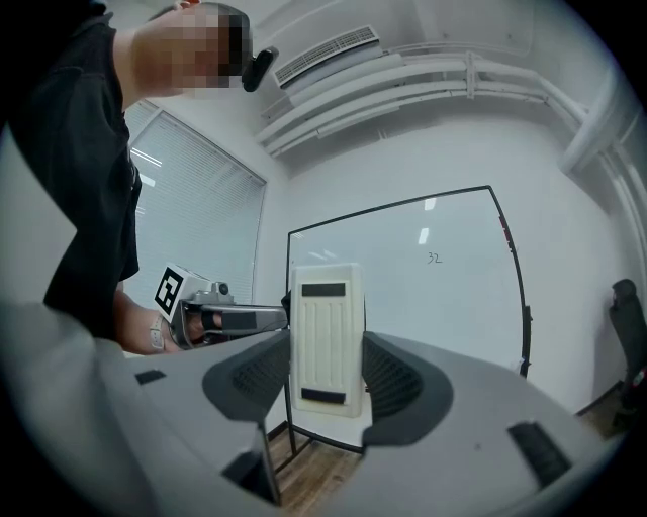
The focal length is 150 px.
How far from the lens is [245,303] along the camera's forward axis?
1.099 metres

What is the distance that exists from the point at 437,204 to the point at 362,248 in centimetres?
45.2

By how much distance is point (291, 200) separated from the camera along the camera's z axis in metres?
1.635

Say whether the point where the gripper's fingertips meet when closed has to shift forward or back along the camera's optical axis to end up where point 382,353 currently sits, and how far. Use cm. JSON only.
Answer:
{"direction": "back", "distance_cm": 3.7}

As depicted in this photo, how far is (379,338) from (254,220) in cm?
141.9

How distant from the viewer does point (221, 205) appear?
101.6cm

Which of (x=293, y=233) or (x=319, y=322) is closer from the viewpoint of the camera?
(x=319, y=322)

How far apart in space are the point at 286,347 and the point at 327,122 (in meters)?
1.766

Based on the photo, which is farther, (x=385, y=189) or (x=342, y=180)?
(x=342, y=180)

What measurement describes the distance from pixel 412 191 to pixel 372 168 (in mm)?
443

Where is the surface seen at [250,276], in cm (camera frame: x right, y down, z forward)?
(-61.8, 15.4, 118.0)

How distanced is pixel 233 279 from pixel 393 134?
1.953 m

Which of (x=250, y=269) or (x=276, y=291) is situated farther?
(x=276, y=291)

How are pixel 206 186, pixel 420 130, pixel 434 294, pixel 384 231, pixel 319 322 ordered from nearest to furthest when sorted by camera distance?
1. pixel 319 322
2. pixel 434 294
3. pixel 384 231
4. pixel 206 186
5. pixel 420 130

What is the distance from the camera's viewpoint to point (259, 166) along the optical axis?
135.3 centimetres

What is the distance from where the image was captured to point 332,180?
1.416 meters

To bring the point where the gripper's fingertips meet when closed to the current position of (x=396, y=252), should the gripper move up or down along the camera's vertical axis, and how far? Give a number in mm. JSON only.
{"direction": "up", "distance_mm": 75}

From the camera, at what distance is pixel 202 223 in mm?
884

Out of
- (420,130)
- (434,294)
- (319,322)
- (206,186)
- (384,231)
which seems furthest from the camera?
(420,130)

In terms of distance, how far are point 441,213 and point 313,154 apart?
5.365 feet

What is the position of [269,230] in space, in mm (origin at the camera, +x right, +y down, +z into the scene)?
(-538, -259, 1412)

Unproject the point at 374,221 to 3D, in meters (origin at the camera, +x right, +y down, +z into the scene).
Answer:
(0.267, -0.194, 0.792)

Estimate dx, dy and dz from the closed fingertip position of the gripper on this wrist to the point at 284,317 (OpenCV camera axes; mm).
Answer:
(-42, 19, 67)

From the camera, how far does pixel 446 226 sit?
60.4 cm

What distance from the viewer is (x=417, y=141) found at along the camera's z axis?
1.063 meters

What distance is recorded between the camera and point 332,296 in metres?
0.105

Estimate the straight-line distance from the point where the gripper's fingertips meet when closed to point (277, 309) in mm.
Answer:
84
